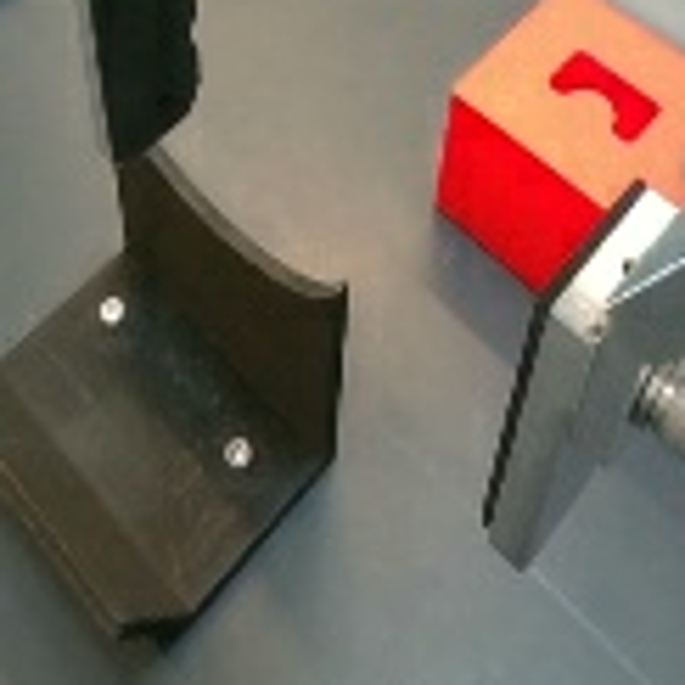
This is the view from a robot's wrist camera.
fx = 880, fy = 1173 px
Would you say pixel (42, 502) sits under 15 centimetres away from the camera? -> no
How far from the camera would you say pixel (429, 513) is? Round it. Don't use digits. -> thirty-four centimetres
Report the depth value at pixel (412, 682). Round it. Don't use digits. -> thirty centimetres
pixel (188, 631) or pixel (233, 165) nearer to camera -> pixel (188, 631)
